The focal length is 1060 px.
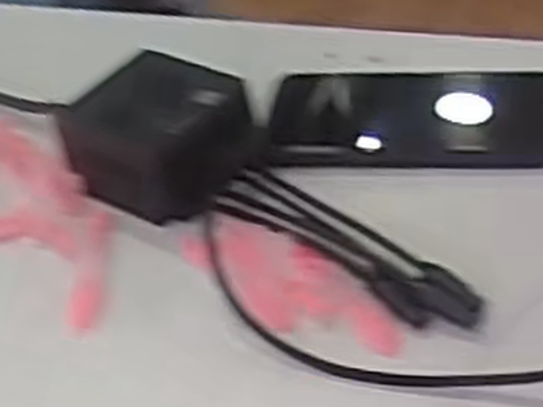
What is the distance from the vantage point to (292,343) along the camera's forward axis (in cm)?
46.4

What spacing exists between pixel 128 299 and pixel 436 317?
144 mm

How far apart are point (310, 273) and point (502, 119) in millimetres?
176

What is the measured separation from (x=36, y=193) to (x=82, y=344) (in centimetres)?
10.7

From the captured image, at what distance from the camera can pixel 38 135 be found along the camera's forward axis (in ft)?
1.982

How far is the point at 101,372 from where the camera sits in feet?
1.547

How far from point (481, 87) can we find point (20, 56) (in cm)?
32.0

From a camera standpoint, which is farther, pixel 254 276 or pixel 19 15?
pixel 19 15

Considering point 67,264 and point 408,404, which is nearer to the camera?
point 408,404

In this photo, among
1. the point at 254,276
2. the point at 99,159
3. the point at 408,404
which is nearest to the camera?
the point at 408,404

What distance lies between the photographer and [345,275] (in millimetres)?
478

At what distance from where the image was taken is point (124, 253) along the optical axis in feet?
1.716

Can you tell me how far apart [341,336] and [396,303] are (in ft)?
0.093

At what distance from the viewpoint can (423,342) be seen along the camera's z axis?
454 mm

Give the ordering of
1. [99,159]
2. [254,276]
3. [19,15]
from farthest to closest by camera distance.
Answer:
[19,15] → [99,159] → [254,276]

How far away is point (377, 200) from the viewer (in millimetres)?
531

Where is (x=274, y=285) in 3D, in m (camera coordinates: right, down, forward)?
(0.001, 0.037, 0.482)

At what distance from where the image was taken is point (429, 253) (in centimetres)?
48.7

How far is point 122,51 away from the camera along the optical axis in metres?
0.709

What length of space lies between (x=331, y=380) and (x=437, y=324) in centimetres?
5.3

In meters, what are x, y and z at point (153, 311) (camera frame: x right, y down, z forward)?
(-0.053, 0.049, 0.490)

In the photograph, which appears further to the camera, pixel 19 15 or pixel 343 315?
pixel 19 15

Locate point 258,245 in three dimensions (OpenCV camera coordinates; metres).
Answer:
(-0.006, 0.020, 0.505)
